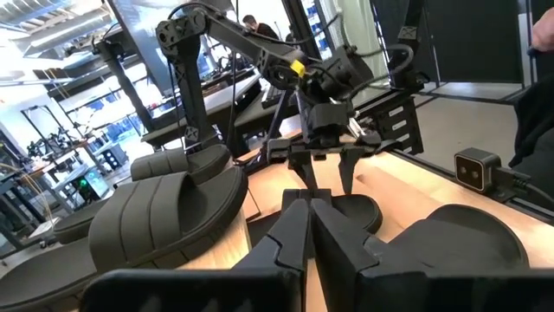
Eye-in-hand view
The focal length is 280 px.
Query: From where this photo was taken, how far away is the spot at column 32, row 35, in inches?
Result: about 149.4 in
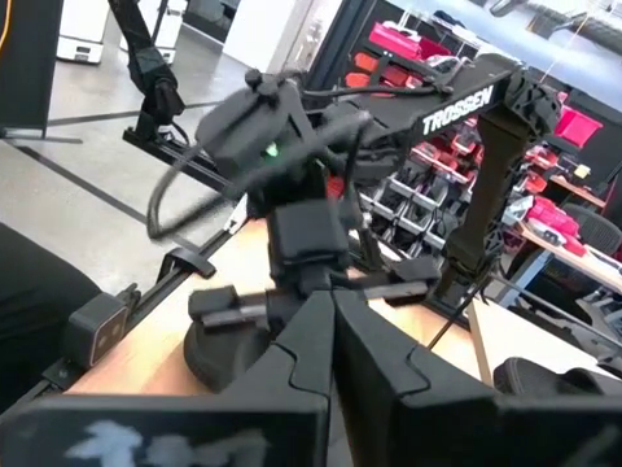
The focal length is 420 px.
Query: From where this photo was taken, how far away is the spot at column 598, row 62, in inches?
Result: about 149.8 in
